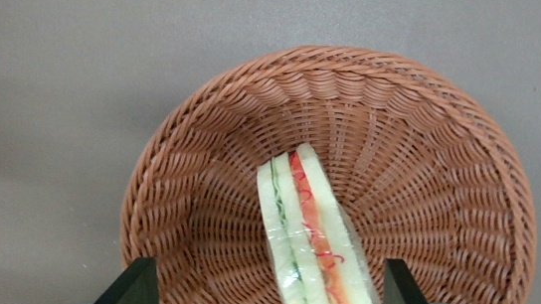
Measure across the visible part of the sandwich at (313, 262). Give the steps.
Physical span ≈ 5.6 cm
Endpoints: (275, 273), (362, 250)
Span in the image = √((362 - 275)² + (273 - 250)²) = 90 px
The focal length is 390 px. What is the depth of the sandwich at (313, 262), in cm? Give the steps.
Depth = focal length × physical span / span in the image = 390 × 5.6 / 90 = 24.3 cm
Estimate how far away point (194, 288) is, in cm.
31.8
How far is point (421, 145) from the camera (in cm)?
30.0
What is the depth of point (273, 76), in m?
0.253
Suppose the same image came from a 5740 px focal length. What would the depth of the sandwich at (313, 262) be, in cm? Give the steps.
Depth = focal length × physical span / span in the image = 5740 × 5.6 / 90 = 357.2 cm
